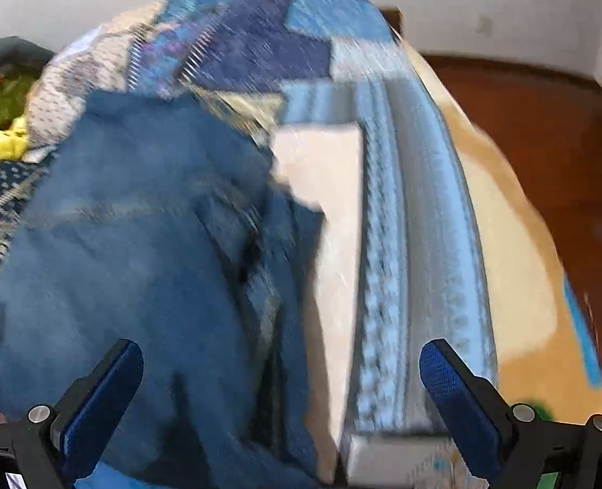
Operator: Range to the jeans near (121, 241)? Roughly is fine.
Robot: 7 in
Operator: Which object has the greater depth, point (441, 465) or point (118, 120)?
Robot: Point (118, 120)
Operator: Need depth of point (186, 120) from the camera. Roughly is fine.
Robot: 9 in
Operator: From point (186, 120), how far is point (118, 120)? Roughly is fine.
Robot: 3 in
